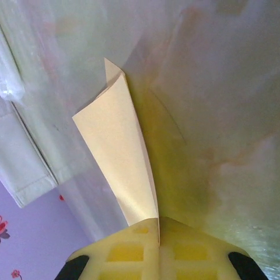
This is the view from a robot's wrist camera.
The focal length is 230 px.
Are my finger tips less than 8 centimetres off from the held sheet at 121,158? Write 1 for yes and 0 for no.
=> 1
